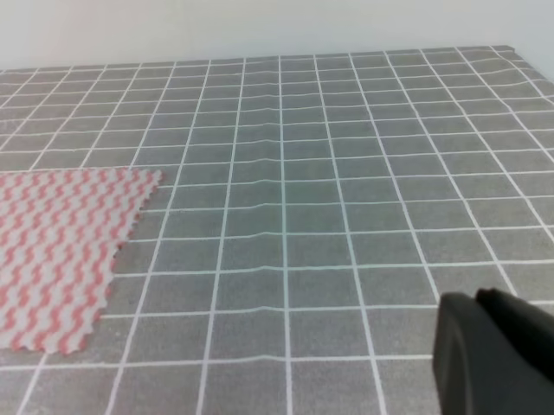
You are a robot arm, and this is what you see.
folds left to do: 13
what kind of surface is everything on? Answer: it's a grey tiled surface with light grout lines.
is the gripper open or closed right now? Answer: looks closed, or nearly so
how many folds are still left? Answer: 13 folds
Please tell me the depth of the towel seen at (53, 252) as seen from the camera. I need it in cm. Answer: 37.8 cm.
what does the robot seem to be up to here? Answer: maybe handling a cloth, but it's not clear
